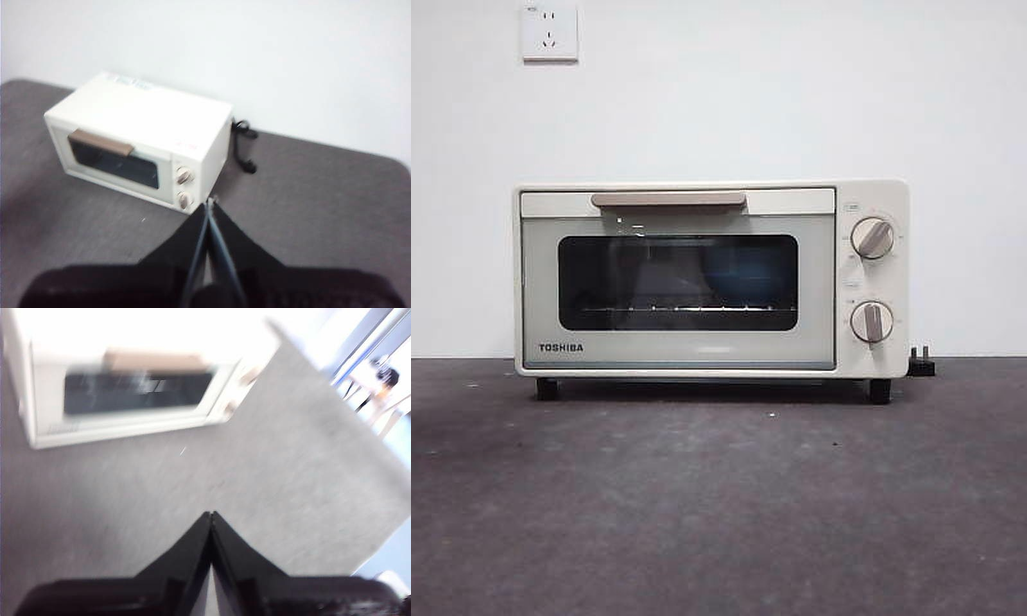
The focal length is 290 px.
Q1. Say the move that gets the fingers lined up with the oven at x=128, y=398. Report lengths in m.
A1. Approximately 0.121 m left and 0.009 m up.

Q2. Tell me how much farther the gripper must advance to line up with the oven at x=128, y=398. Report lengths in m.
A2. About 0.332 m along the axis.

